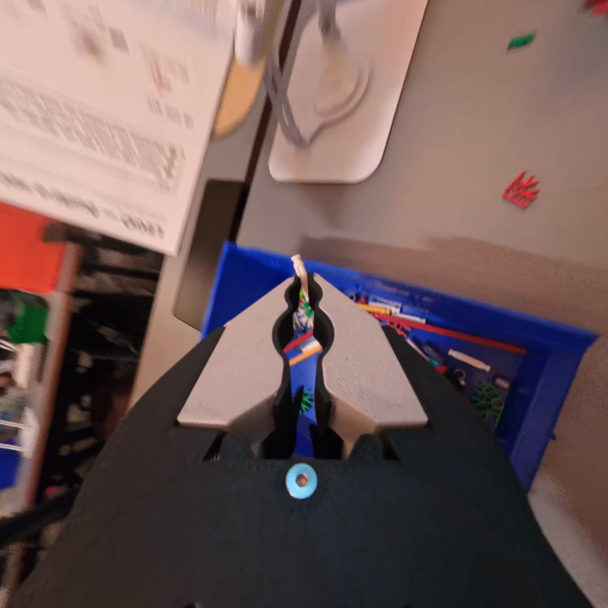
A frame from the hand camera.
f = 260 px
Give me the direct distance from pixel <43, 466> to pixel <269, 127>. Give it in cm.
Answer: 222.0
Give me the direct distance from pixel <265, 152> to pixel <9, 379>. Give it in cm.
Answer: 216.9
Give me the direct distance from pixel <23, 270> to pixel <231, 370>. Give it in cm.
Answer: 165.9
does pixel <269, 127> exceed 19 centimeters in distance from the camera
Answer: Yep
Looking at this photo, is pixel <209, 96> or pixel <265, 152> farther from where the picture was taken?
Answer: pixel <265, 152>
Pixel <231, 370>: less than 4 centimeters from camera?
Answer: Nope
